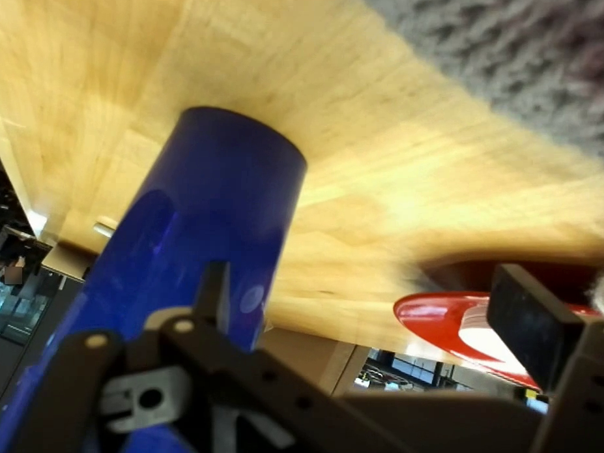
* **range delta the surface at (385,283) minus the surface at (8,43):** 16.8 centimeters.
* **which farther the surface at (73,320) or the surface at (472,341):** The surface at (472,341).
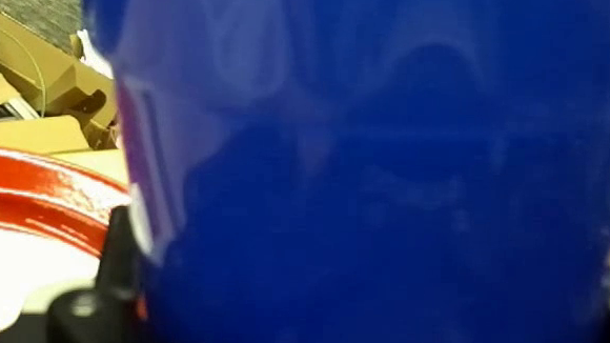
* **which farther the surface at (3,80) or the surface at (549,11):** The surface at (3,80).
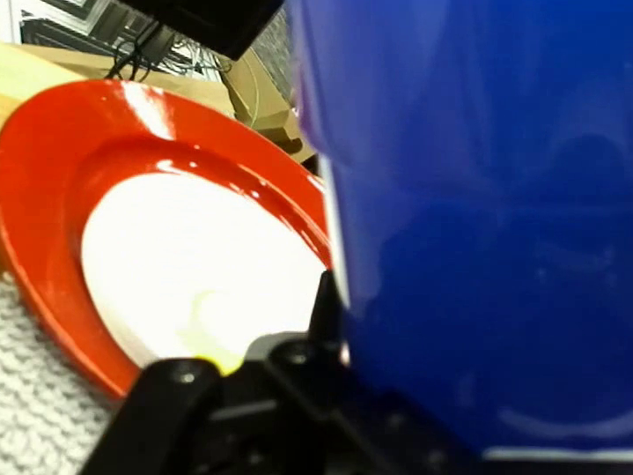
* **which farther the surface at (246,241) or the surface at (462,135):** The surface at (246,241).
